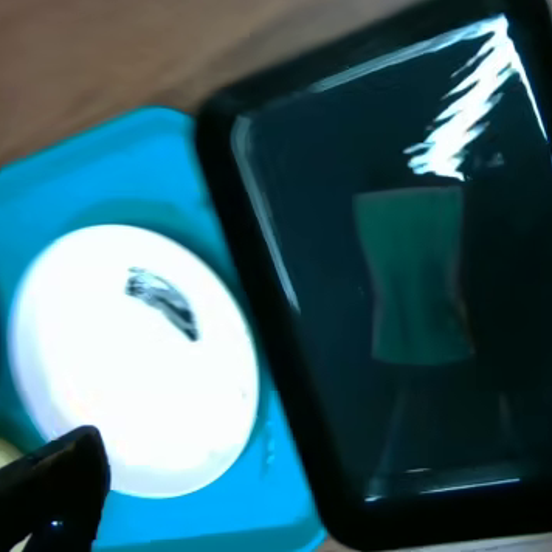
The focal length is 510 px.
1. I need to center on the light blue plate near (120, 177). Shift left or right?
From what I can see, left.
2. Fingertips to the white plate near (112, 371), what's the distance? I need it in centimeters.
30.6 centimeters away.
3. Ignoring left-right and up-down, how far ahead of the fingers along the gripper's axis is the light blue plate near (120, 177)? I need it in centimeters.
About 25.0 centimeters, forward only.
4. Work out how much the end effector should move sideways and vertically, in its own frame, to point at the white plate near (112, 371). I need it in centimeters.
Shift 16.4 centimeters left and 13.9 centimeters down.
